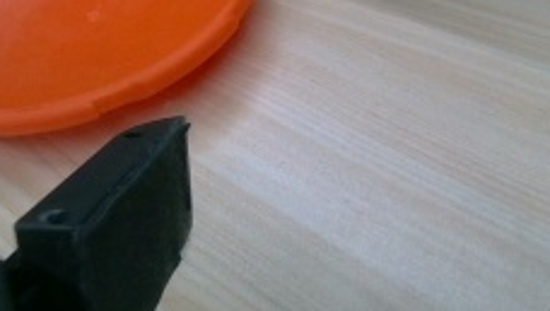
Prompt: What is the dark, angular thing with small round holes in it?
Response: It looks like a finger or jaw of the gripper.

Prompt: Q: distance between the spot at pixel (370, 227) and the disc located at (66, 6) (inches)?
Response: about 6.6 inches

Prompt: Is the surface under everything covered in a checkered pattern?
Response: No, the surface has a pale, streaky wood-grain look rather than checks.

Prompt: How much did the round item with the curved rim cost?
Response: I can't tell its price from the photo.

